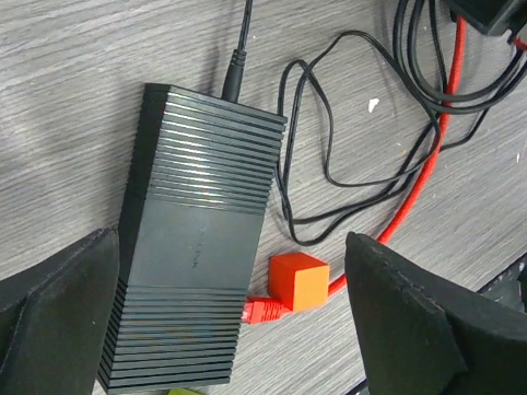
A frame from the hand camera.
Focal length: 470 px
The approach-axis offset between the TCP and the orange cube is 0.041 m.
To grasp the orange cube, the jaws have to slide right.
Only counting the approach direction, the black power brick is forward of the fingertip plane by 0.039 m.
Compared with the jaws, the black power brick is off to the left.
